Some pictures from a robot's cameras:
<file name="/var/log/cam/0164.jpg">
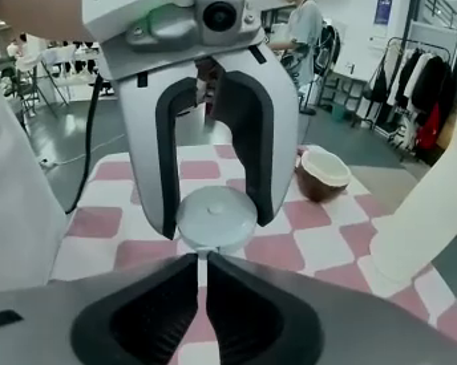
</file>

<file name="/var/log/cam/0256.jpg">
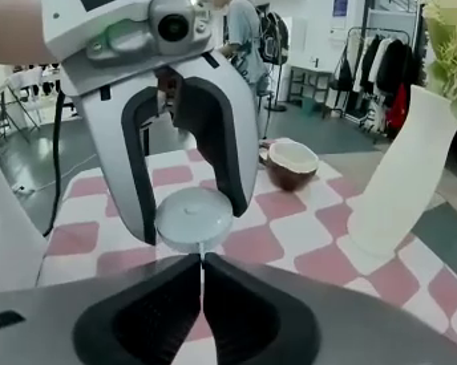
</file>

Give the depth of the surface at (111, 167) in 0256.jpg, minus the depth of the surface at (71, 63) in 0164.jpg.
-219 cm
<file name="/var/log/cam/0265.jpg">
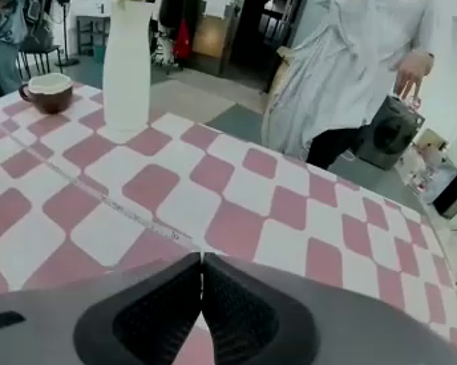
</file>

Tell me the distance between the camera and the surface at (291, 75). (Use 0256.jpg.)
333 cm
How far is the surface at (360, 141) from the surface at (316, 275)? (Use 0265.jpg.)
258 cm
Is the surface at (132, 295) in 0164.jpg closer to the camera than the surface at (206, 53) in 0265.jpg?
yes
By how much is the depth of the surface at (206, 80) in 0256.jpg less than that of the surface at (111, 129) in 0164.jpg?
197 cm
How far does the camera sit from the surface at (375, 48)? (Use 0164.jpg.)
230 cm
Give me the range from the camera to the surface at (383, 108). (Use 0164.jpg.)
259 cm
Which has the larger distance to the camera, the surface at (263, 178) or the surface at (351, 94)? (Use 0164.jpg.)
the surface at (351, 94)
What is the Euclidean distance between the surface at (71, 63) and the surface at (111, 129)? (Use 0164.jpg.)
167 cm
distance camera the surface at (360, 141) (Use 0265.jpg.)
225 cm
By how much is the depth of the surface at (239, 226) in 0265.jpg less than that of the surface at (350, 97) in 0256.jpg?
256 cm
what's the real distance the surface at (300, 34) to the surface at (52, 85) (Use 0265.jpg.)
310 cm
